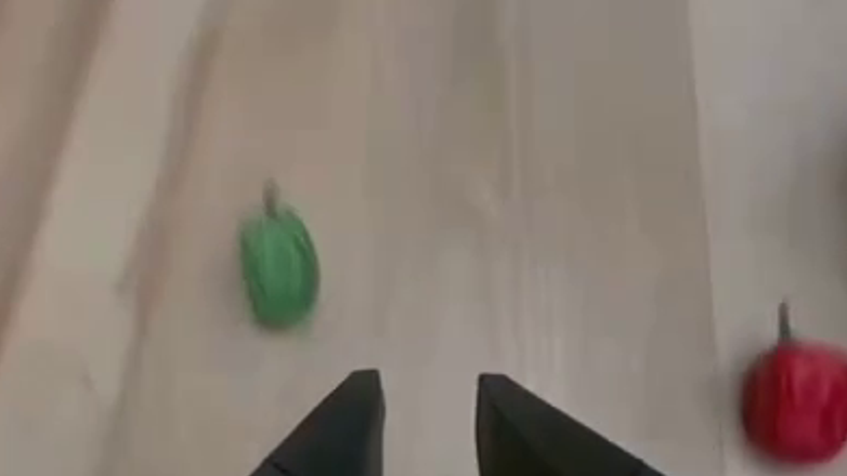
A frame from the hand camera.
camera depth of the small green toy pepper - 222 millimetres.
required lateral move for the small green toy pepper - Left.
